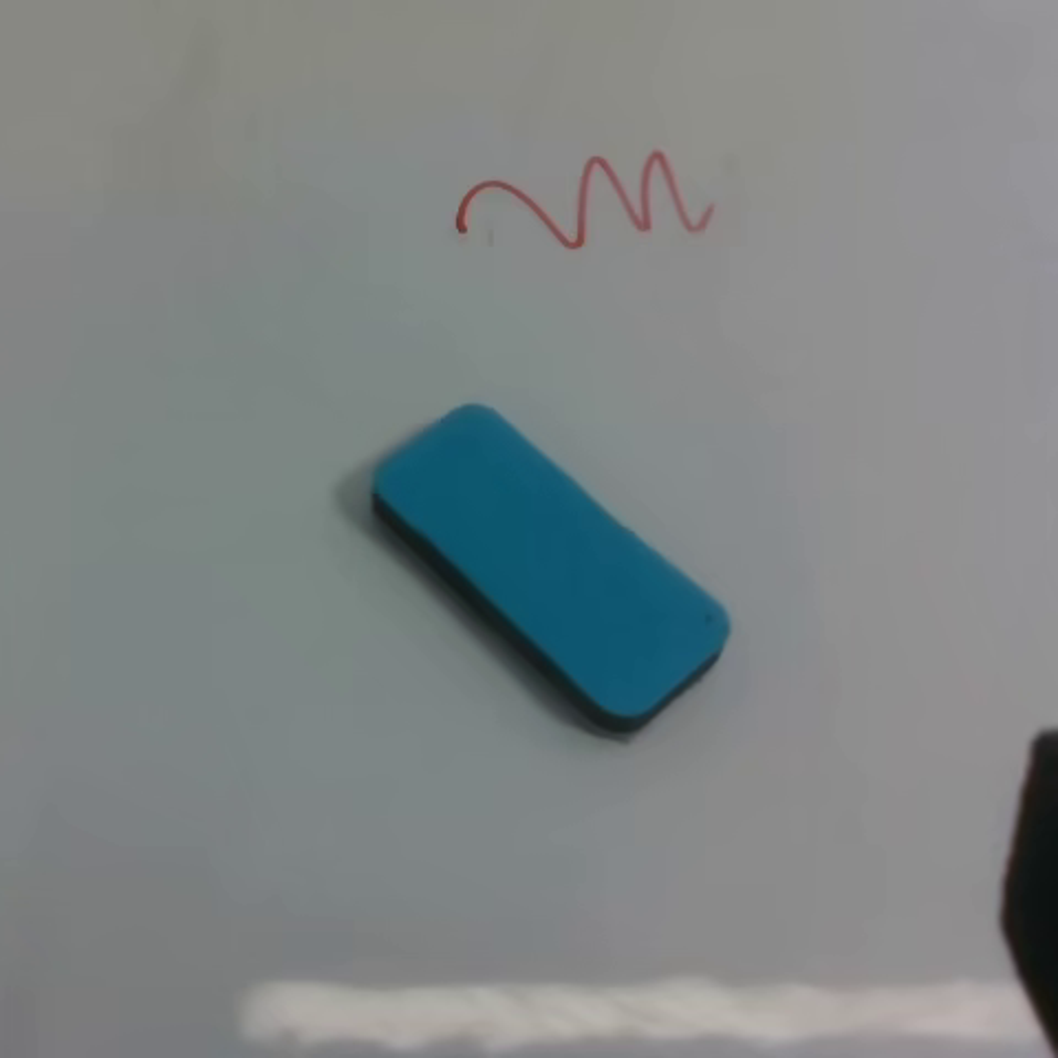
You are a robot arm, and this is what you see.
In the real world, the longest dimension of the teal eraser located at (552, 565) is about 11.0 centimetres.
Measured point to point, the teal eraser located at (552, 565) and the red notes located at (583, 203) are 15.9 centimetres apart.
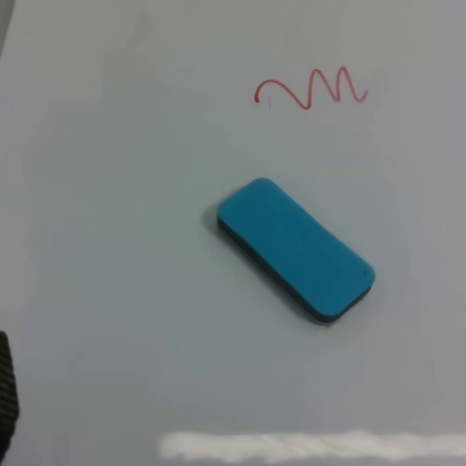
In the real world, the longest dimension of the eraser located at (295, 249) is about 11.0 centimetres.
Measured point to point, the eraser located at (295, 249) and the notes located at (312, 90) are 15.8 centimetres apart.
